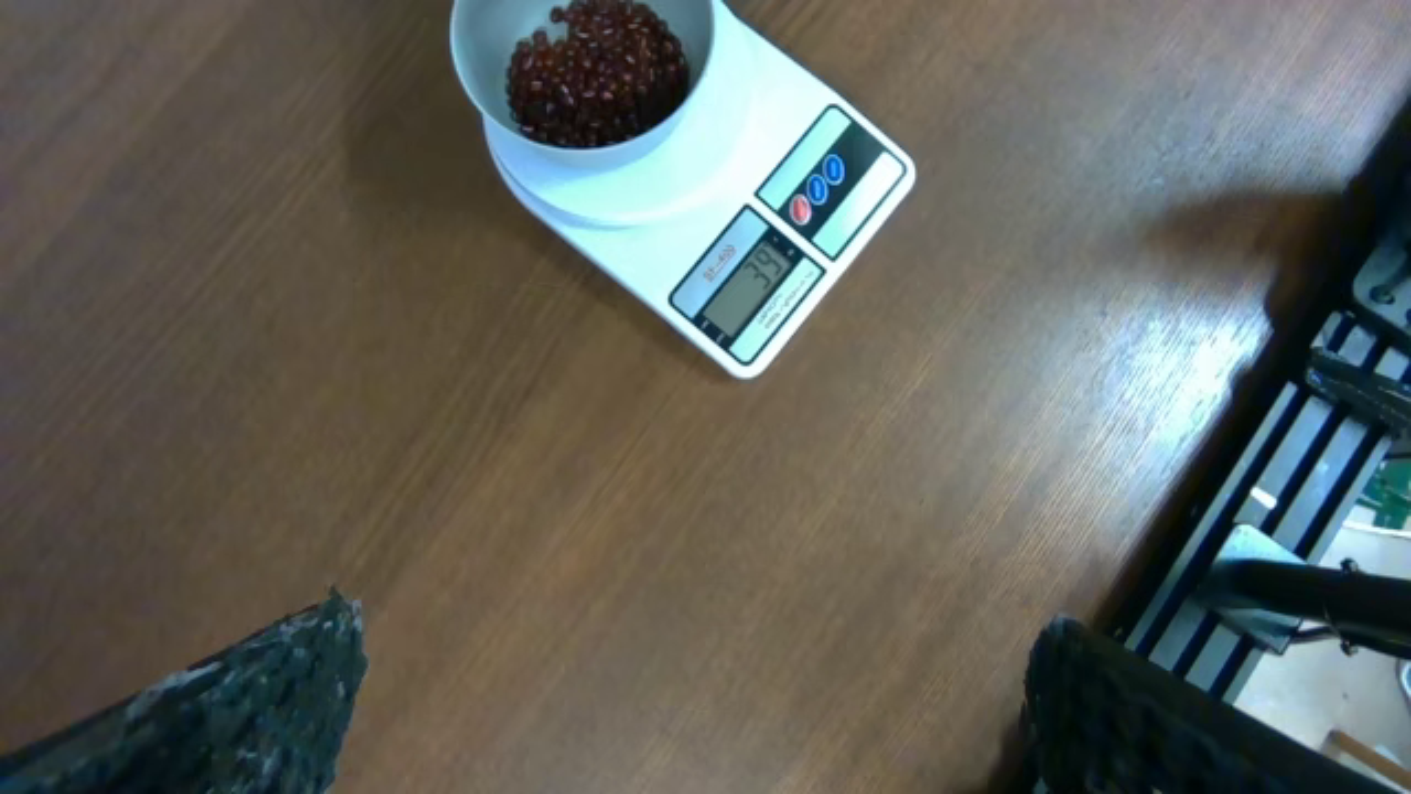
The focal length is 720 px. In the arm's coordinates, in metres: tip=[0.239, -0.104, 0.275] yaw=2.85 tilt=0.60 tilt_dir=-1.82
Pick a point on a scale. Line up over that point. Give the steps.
Scale: pixel (728, 223)
Where the gripper would land: (718, 536)
Gap right in the image ≈ 0.003 m
Gap up in the image ≈ 0.164 m
Image right, in the arm's axes = (cos(yaw), sin(yaw)) = (cos(2.85), sin(2.85)) = (-0.958, 0.287)
Image up, in the arm's axes = (-sin(yaw), cos(yaw)) = (-0.287, -0.958)
Move = gap right × image right + gap up × image up = 0.003 × (-0.958, 0.287) + 0.164 × (-0.287, -0.958) = (-0.050, -0.156) m
Target = tip + move = (0.239, -0.104) + (-0.050, -0.156) = (0.189, -0.260) m
Length of the move = √((-0.050)² + (-0.156)²) = 0.164 m
Lined up before moving (within 0.02 m)? 0.164 ≥ 0.02, so no
